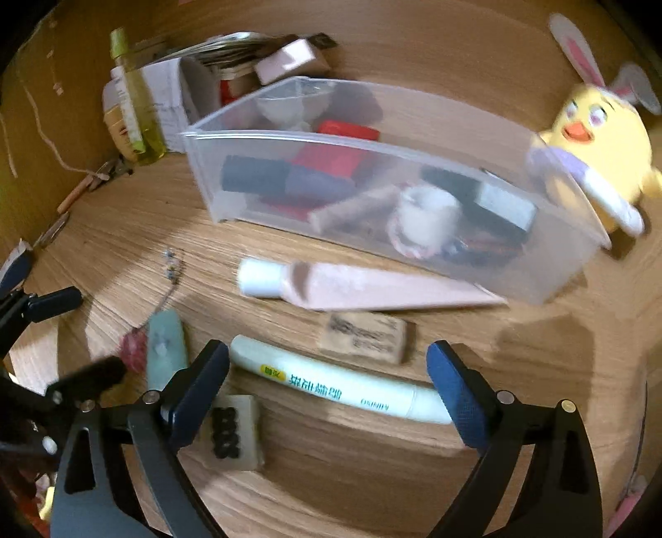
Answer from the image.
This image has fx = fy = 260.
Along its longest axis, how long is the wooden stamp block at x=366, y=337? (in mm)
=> around 41 millimeters
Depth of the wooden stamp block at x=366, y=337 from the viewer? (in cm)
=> The depth is 11.8 centimeters.
